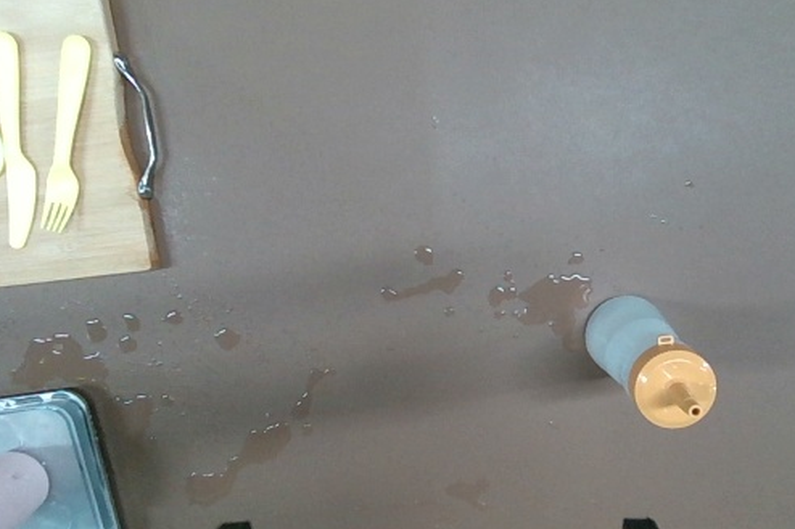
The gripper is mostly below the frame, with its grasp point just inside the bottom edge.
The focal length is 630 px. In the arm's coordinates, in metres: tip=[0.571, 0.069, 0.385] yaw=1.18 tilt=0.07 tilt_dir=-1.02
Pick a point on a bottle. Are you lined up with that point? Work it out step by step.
Bottle: pixel (668, 380)
Where the gripper would land: (482, 294)
Gap right in the picture: about 0.122 m
Gap up in the picture: about -0.030 m
Picture right, in the arm's axes = (cos(yaw), sin(yaw)) = (cos(1.18), sin(1.18)) = (0.381, 0.925)
Picture up, in the arm's axes = (-sin(yaw), cos(yaw)) = (-0.925, 0.381)
Move = gap right * picture right + gap up * picture up = 0.122 * (0.381, 0.925) + (-0.030) * (-0.925, 0.381) = (0.074, 0.101) m
New position = tip + move = (0.571, 0.069) + (0.074, 0.101) = (0.645, 0.170) m
Distance to move = sqrt(0.074^2 + 0.101^2) = 0.125 m
Lined up (within 0.02 m)? 0.125 >= 0.02, so no
